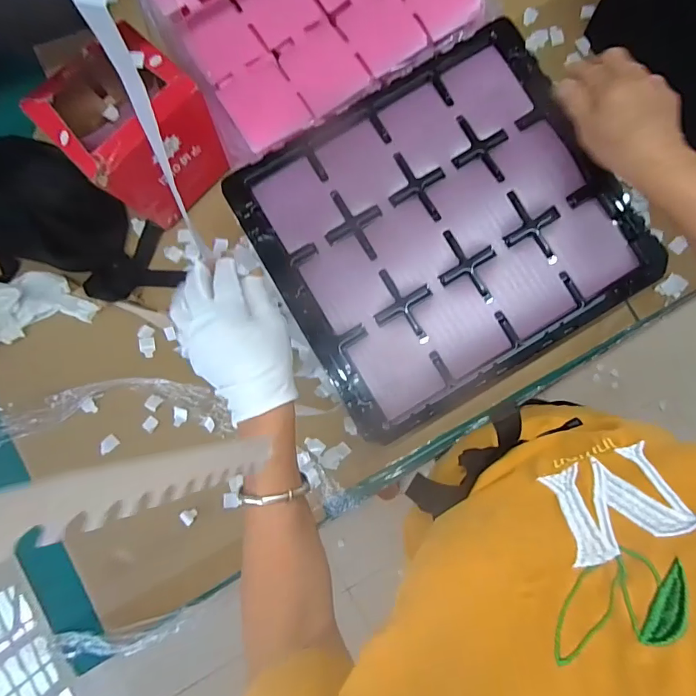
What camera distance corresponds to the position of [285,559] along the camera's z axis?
370 mm

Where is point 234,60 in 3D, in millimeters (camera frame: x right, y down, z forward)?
(-123, -328, 495)

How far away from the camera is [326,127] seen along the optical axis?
475 millimetres

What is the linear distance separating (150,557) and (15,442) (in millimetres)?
238

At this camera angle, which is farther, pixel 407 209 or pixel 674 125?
pixel 407 209

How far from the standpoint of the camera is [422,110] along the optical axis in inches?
17.93

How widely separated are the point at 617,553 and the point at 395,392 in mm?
273

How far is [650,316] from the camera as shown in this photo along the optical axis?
0.533 m

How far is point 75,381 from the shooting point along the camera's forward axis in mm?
671

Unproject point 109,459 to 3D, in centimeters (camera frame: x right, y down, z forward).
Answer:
(-31.1, 14.6, 64.4)

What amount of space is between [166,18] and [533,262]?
1.647 feet

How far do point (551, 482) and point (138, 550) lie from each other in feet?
2.016

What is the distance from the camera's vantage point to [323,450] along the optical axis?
1.974 feet

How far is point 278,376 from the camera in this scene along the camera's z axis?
383 millimetres

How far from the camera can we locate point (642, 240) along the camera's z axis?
41.3 centimetres

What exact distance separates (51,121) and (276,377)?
37.1 cm

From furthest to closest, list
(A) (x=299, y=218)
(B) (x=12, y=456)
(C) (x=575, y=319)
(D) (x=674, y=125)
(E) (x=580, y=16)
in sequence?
(B) (x=12, y=456) → (E) (x=580, y=16) → (A) (x=299, y=218) → (C) (x=575, y=319) → (D) (x=674, y=125)

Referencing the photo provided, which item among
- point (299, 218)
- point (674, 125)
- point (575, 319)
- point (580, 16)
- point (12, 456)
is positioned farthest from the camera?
point (12, 456)

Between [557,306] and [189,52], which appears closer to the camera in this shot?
[557,306]

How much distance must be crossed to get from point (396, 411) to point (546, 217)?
261mm

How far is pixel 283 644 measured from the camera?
13.96 inches

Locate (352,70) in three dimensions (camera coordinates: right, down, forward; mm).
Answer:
(9, -313, 474)

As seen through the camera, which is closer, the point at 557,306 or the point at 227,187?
the point at 557,306
